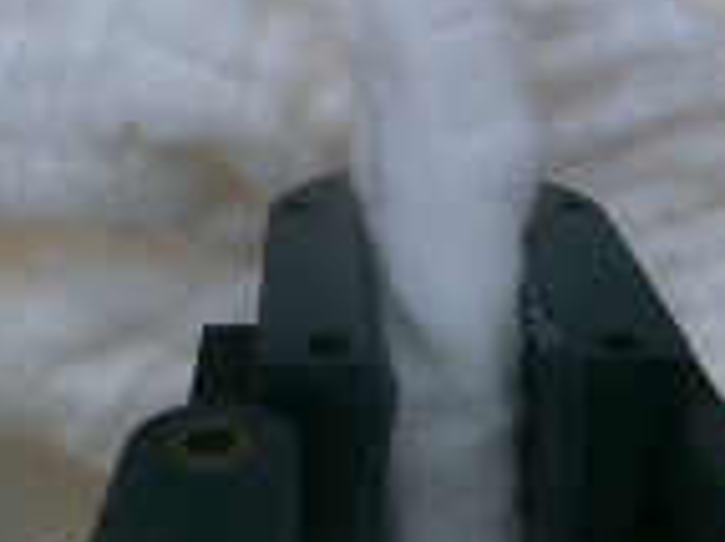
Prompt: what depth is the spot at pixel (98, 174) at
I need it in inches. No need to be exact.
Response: 5 in

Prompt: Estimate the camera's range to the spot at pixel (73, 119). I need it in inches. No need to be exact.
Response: 5 in

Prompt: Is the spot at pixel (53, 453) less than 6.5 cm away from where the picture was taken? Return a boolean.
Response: False

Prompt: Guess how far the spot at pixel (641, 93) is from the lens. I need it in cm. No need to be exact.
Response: 12 cm

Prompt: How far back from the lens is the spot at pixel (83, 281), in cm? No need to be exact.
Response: 12 cm

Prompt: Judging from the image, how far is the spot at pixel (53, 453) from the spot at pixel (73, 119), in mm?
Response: 48 mm

